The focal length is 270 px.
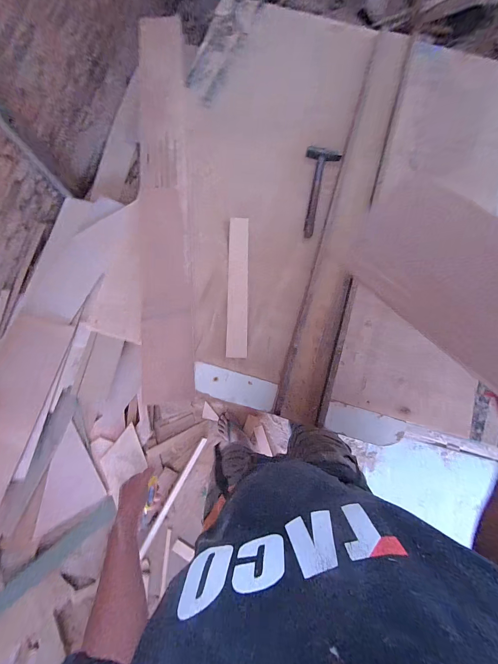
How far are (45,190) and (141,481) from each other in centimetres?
145.4

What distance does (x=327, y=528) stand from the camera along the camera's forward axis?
25.0 cm

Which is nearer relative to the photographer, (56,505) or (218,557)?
(218,557)

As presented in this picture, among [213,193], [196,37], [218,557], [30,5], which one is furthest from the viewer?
[30,5]

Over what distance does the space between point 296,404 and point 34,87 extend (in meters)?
1.700

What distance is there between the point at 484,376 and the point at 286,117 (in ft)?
2.848

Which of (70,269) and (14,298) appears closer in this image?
(14,298)

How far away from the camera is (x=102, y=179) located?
1.537 m

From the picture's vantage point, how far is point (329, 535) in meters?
0.242

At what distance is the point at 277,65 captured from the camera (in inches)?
33.03

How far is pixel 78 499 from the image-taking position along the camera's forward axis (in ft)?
4.017

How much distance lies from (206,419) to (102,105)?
72.25 inches

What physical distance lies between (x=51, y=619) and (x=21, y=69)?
7.530 ft

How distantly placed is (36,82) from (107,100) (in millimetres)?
446

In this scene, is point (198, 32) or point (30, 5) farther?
point (30, 5)

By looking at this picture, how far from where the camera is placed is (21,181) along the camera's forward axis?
1.184 meters

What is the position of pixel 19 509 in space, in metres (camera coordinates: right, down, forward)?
(-0.970, 0.753, 1.125)

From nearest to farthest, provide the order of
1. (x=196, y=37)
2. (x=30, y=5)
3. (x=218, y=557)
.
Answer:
(x=218, y=557)
(x=196, y=37)
(x=30, y=5)

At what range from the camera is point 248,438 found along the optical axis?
1354 millimetres

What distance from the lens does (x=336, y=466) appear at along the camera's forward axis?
1.954 ft

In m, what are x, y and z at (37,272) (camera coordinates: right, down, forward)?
(-1.065, -0.296, 1.335)

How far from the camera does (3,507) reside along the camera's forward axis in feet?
3.591

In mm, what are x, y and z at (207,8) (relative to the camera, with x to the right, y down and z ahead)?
(-134, -1055, 867)
